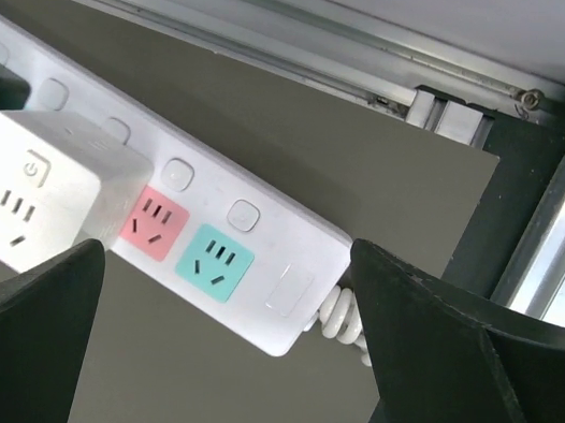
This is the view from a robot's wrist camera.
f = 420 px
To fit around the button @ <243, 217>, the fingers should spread 15 millimeters.
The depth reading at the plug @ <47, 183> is 174 millimeters.
